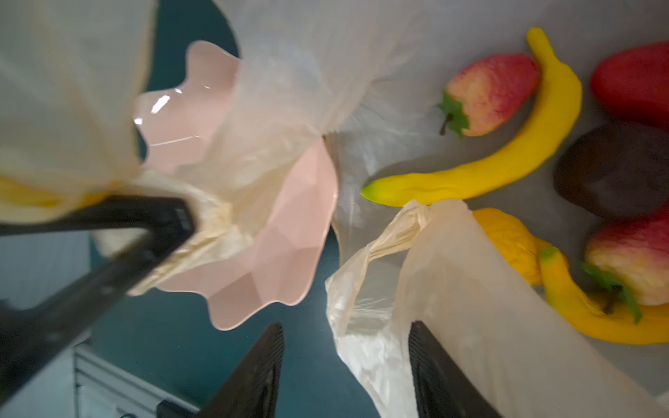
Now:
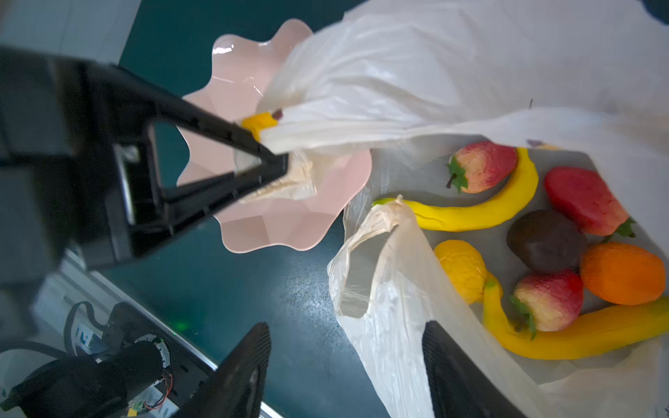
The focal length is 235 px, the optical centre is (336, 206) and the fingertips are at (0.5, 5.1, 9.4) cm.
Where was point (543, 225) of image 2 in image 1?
[608, 149]
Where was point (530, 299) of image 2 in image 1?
[616, 262]
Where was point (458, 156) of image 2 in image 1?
[450, 87]
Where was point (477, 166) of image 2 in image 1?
[478, 93]
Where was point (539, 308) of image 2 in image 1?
[635, 273]
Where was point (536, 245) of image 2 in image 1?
[604, 181]
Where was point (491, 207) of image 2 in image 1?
[519, 147]
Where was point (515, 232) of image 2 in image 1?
[566, 172]
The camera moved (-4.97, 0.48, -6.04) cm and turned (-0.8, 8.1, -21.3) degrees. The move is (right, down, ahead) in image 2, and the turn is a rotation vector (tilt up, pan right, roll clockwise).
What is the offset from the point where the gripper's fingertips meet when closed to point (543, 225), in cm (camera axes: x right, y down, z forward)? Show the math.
Match in image 1: (608, 149)
Lens distortion: small
Corrected for the turn = (608, 149) rotated by (0.8, -8.1, 21.3) degrees = (543, 237)
Parallax in y = 237 - 225 = 12 px
Pixels from centre = 237 - 206 = 31 px
Depth = (focal length × move down - pixels from centre × move ahead) / parallax = (235 × 0.48 - 31 × (-6.04)) / 12 = (112.8 - (-187.24)) / 12 = 300.04 / 12 = 25.0 cm
Right of the camera = (x - centre x) × depth / focal length = (543 - 336) × 25.0 / 235 = 22.0 cm
Down from the camera = (y - centre y) × depth / focal length = (225 - 206) × 25.0 / 235 = 2.0 cm
Offset = (right, down, depth) - fingertips = (22.0, 2.0, 25.0) - (0.5, 5.1, 9.4) = (21.5, -3.1, 15.6) cm
Between the fingers? no
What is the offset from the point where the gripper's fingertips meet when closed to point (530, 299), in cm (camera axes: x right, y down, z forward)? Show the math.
Match in image 1: (616, 262)
Lens distortion: small, but non-square pixels can throw off triangulation
Estimated depth ≈ 25.4 cm
Right of the camera ≈ 21.0 cm
Down from the camera ≈ 9.3 cm
Offset = (right, down, depth) - fingertips = (21.0, 9.3, 25.4) - (0.5, 5.1, 9.4) = (20.5, 4.2, 16.0) cm
Between the fingers? no
